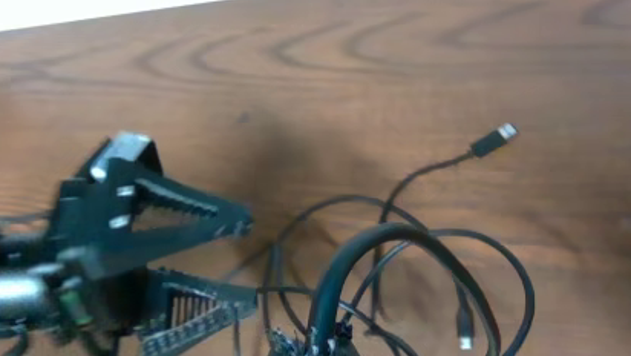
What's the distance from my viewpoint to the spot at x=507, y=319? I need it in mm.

381 mm

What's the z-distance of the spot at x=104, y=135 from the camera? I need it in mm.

618 mm

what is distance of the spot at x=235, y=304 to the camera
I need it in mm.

310 mm

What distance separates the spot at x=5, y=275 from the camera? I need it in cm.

24.6 cm

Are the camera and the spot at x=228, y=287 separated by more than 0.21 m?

yes

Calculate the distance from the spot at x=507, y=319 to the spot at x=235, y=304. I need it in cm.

21.3 cm

